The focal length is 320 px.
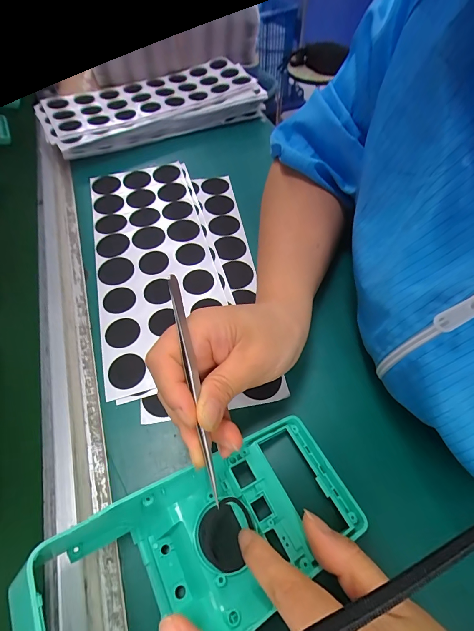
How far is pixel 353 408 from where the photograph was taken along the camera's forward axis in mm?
265

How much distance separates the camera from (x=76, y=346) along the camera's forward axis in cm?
28.4

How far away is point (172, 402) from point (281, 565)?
97 mm

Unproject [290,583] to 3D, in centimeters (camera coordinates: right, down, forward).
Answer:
(2.5, 12.6, 15.2)

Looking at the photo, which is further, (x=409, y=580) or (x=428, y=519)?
(x=428, y=519)

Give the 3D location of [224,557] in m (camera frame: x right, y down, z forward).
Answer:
(-0.007, 0.139, 0.185)

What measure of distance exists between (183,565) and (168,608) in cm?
2.0

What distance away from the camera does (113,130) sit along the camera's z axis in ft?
1.426

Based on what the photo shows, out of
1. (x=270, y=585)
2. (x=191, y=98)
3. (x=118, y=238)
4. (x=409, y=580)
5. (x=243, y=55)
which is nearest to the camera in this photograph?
(x=409, y=580)

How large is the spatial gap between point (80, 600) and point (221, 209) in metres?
0.357

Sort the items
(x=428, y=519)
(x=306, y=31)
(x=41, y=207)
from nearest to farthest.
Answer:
(x=428, y=519) < (x=41, y=207) < (x=306, y=31)

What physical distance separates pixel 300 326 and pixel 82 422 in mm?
180

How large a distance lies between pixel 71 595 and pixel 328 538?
0.506 ft

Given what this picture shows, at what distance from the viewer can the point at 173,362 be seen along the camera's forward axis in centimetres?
17.4

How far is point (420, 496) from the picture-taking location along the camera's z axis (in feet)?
0.713

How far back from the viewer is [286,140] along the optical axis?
30.3 cm

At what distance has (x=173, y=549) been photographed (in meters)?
0.193

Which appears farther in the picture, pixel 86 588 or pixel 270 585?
pixel 86 588

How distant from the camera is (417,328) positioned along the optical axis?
191mm

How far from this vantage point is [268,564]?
0.533 feet

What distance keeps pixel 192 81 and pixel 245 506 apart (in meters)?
0.546

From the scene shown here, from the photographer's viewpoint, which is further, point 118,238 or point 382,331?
point 118,238

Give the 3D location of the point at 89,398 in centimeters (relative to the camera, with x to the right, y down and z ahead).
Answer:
(-11.8, 6.6, 25.7)
